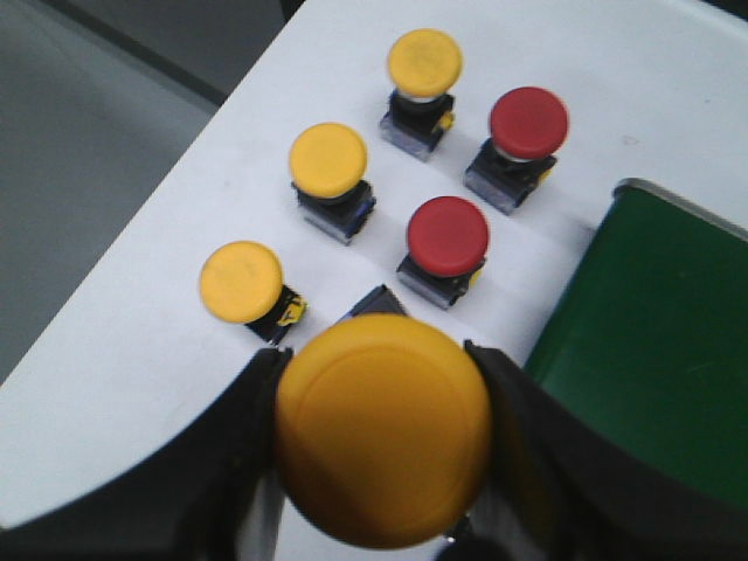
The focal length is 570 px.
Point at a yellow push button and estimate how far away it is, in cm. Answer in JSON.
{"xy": [424, 61], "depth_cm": 28.7}
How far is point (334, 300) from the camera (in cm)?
33.0
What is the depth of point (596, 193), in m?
0.344
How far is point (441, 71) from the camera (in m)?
0.285
